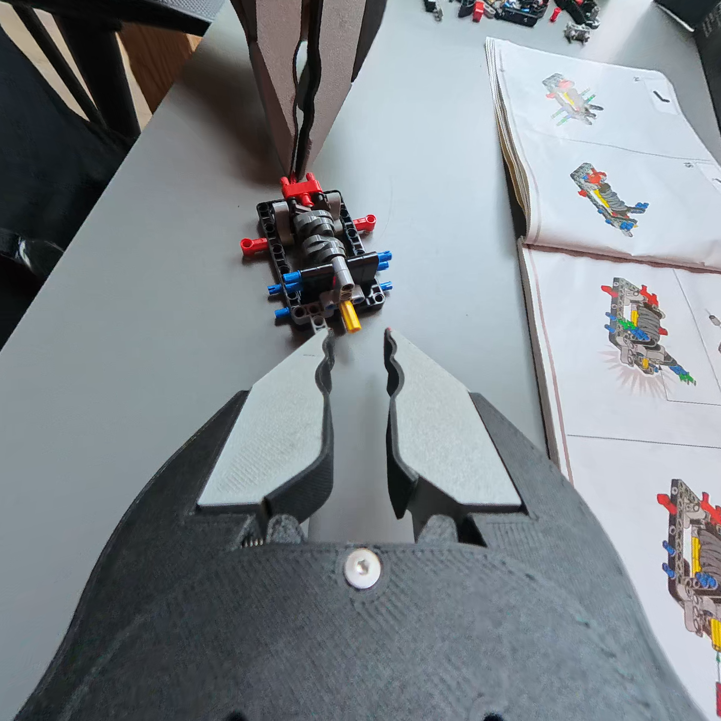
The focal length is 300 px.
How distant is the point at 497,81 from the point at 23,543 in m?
0.459

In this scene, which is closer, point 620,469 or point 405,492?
point 405,492

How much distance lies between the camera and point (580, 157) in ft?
0.824

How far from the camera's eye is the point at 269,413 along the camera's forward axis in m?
0.086

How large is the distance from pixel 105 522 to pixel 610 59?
57.5 centimetres

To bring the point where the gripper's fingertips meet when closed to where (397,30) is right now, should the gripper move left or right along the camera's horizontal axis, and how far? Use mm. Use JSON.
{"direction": "right", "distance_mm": 37}

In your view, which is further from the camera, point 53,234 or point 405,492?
point 53,234

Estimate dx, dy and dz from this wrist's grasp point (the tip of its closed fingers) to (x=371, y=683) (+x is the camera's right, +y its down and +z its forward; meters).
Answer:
(0.002, 0.055, -0.114)

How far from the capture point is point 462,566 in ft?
0.165

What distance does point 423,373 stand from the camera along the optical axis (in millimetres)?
103

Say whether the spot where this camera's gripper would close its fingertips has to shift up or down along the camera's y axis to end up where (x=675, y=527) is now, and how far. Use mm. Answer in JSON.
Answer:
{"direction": "down", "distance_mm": 100}

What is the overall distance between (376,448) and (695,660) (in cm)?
16.9

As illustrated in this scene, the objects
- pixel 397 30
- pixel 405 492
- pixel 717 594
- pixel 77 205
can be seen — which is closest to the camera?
pixel 405 492

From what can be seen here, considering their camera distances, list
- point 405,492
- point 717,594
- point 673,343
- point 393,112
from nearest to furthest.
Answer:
point 405,492
point 717,594
point 673,343
point 393,112

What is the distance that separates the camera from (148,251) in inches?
7.17

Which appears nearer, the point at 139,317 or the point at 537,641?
the point at 537,641

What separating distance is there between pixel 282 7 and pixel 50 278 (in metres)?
0.194

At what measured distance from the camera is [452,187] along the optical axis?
230mm

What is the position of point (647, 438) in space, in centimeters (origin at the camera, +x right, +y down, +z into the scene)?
(16.2, 4.4, 17.1)

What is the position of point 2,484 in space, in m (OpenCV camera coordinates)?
(-0.158, 0.055, 0.133)

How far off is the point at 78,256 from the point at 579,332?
0.306 metres

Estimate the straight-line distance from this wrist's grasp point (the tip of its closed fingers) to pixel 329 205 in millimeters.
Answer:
84

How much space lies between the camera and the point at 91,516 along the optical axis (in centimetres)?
13.3

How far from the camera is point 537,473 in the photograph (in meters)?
0.070

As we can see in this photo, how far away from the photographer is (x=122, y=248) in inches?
7.13

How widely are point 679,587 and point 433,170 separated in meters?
0.288

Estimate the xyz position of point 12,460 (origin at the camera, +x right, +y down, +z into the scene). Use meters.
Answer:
(-0.158, 0.045, 0.137)
